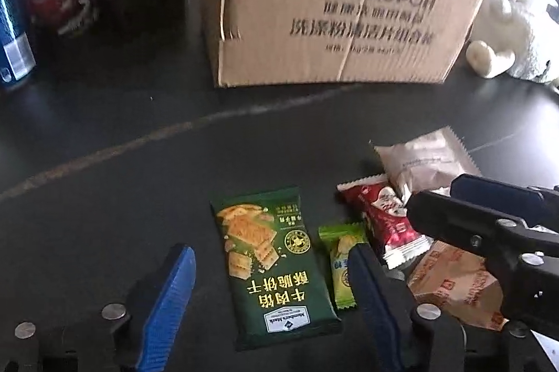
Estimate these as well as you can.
The dark green cracker packet at (276,283) measures 4.4 cm across.
